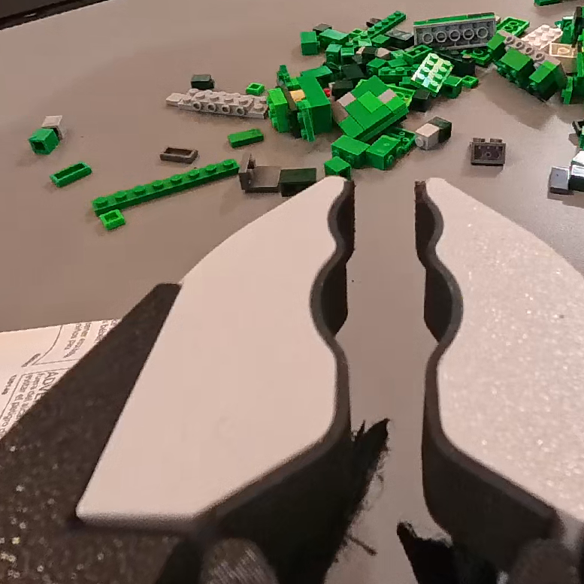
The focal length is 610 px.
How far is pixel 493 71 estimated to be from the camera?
0.33 metres

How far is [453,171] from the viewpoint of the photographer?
0.881 ft

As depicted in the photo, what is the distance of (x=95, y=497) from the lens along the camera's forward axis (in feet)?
0.24

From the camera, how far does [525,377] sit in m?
0.08

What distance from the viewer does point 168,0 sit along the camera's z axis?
0.43 m

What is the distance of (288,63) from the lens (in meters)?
0.35

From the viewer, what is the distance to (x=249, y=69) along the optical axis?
35.1cm
